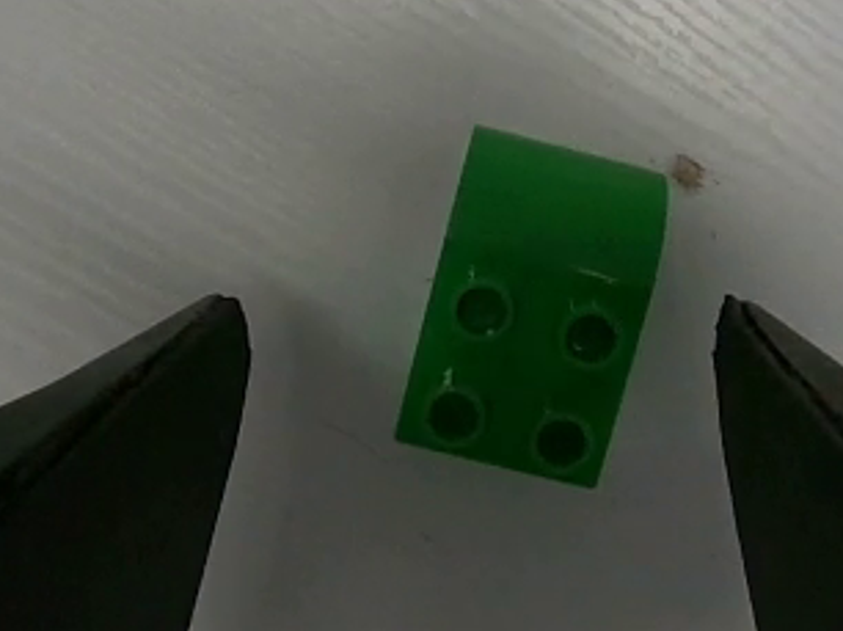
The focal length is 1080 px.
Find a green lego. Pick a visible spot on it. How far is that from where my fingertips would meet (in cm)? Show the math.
Where the fingertips would meet: at (478, 327), depth ≈ 14.9 cm
Green lego: at (538, 301), depth ≈ 15.6 cm
Forward = object depth − fingertip depth = 15.6 − 14.9 = 0.7 cm
Right of the fingertips ≈ 0.8 cm
Down from the fingertips ≈ -0.3 cm
Straight-line distance = √(forward² + right² + down²) = √(0.7² + 0.8² + (-0.3)²) = 1.1 cm
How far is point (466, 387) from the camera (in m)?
0.158
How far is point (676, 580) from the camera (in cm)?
18.4
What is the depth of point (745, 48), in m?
0.171
